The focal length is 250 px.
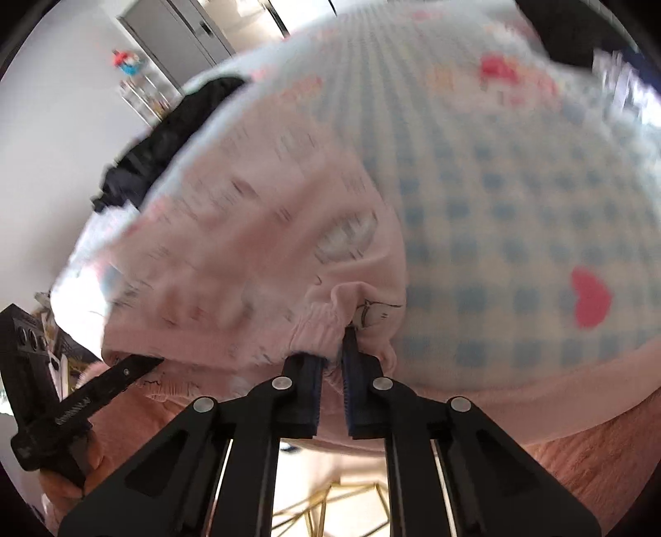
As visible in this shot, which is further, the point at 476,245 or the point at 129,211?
the point at 129,211

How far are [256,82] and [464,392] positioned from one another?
752mm

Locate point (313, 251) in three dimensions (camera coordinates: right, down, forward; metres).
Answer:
(-0.010, -0.012, 0.167)

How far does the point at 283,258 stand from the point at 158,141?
24.33 inches

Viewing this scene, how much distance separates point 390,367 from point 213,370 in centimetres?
11.4

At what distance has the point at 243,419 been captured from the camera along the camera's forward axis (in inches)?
2.40

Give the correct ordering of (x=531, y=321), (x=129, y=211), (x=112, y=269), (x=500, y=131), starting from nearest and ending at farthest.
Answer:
(x=531, y=321)
(x=500, y=131)
(x=112, y=269)
(x=129, y=211)

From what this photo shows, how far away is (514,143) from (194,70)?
3.130 meters

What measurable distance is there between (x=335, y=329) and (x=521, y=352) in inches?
3.93

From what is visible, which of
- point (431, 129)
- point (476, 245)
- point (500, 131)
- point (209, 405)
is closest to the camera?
point (209, 405)

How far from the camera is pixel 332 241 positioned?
16.5 cm

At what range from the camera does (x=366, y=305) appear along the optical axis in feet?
0.416

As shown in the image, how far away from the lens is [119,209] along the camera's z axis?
50.8 cm

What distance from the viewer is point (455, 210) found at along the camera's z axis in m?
0.146

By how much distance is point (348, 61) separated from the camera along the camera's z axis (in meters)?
0.373

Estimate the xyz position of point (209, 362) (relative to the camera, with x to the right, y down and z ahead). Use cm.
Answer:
(-8.0, 6.3, 15.0)

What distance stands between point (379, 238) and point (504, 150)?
13.0 centimetres

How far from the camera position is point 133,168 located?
0.484 m

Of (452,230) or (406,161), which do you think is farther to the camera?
(406,161)

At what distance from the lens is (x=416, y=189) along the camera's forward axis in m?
0.165

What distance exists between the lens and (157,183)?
16.46 inches

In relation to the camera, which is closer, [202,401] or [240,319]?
[202,401]

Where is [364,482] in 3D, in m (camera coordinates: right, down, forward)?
(0.087, 0.518, 0.452)
